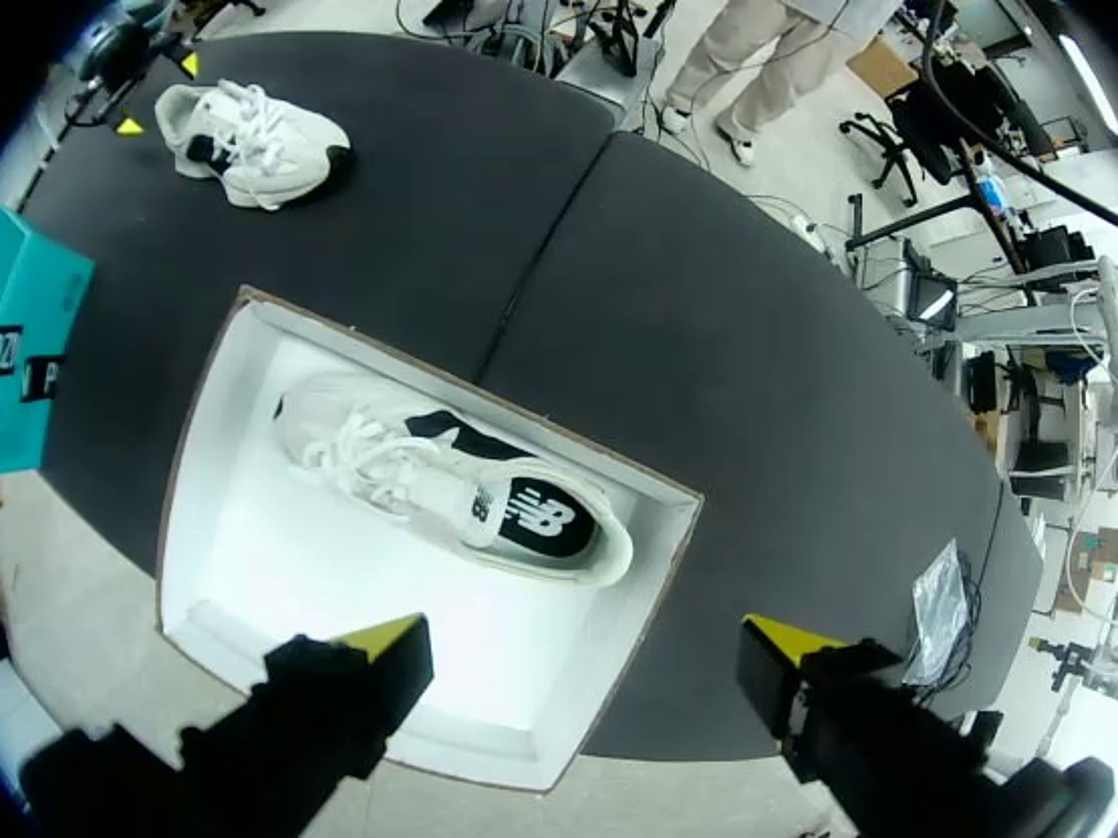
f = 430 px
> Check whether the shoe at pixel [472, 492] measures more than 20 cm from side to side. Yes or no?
no
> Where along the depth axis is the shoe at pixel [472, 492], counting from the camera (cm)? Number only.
27.6
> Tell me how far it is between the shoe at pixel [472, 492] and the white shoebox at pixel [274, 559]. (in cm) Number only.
22.0
